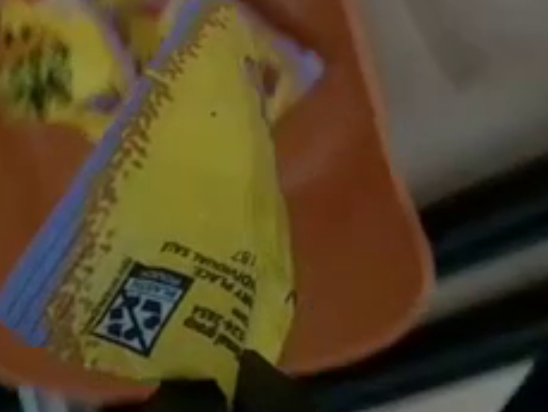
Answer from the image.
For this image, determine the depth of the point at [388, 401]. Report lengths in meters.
It's 0.323 meters away.

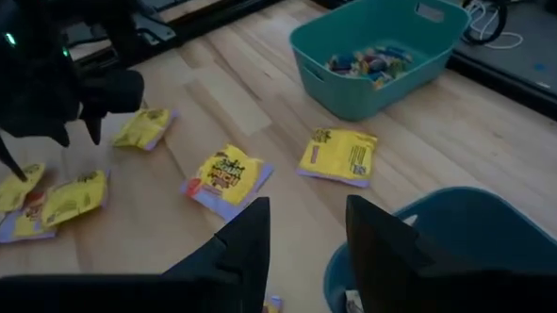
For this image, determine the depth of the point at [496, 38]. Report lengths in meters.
It's 1.764 meters away.

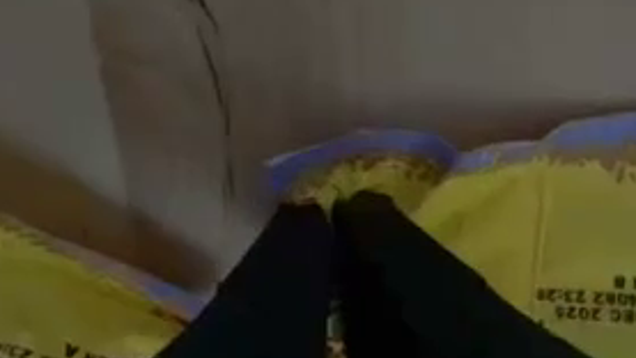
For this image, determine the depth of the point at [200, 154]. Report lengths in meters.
It's 0.098 meters away.

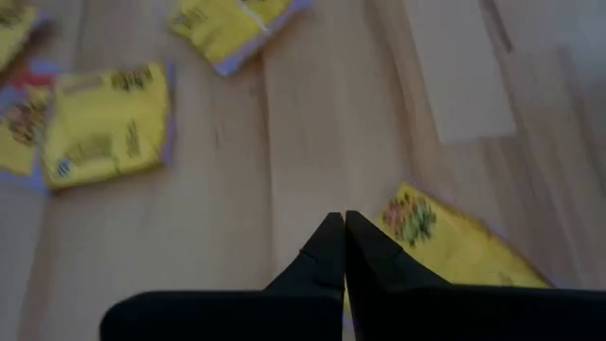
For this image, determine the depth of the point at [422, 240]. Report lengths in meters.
It's 0.141 meters away.

